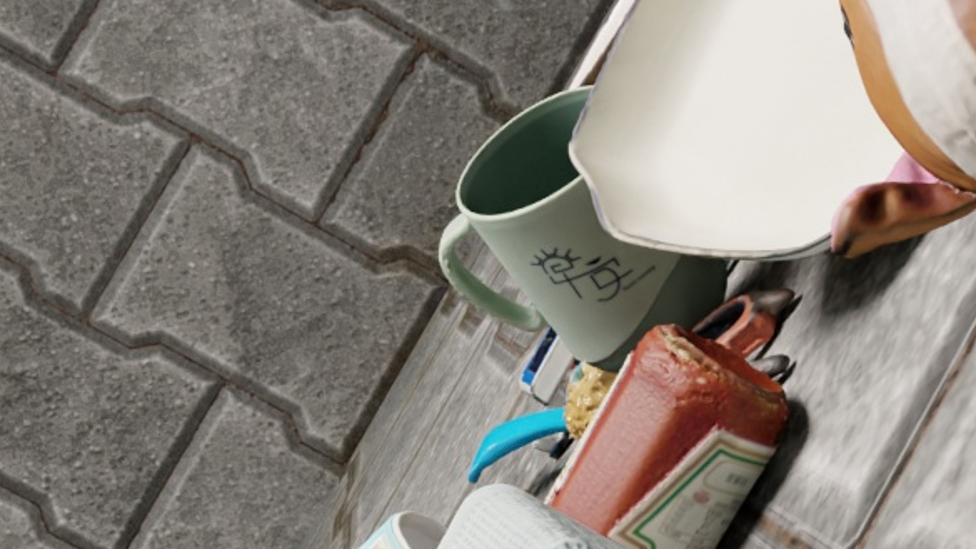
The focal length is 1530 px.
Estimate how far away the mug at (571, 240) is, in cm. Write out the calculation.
Edge pixels: (523, 110), (688, 326)
Actual size ≈ 11.9 cm
Size in pixels = sqrt((688 - 523)^2 + (326 - 110)^2) = 272 px
Depth = focal length * actual size / size in pixels = 1530 * 11.9 / 272 = 66.9 cm
